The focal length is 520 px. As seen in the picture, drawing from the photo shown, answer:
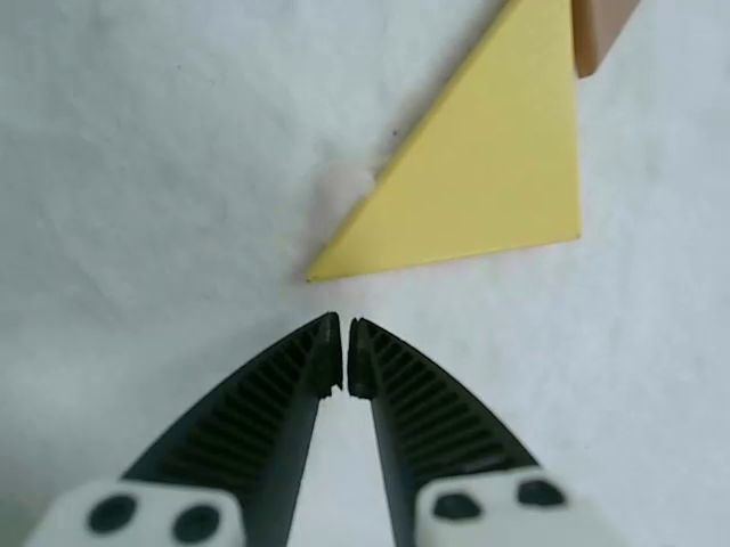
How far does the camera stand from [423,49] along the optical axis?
0.132 meters

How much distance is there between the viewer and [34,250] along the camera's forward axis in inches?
4.93

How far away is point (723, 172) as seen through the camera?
15.0 centimetres

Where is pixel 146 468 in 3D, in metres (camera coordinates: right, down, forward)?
(-0.034, 0.032, 0.083)

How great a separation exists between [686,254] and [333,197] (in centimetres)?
10.5

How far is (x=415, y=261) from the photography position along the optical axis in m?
0.134

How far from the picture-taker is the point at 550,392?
15.2 cm

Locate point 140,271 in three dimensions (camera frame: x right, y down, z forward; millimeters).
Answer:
(-54, 2, 130)

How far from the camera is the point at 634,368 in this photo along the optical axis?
15.5 cm

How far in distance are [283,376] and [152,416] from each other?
51mm

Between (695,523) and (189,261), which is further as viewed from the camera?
(695,523)

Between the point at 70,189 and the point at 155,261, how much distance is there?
26 millimetres

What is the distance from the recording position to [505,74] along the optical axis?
131 mm

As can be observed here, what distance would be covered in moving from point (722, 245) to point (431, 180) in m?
0.093

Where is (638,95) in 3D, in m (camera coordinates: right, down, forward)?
(0.076, -0.047, 0.142)

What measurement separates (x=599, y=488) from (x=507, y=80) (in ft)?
0.409

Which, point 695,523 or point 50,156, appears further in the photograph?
point 695,523

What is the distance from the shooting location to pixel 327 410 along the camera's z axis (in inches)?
5.60

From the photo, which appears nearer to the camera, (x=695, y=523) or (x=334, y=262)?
(x=334, y=262)

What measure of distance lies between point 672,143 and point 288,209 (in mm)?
109

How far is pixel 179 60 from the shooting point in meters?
0.124
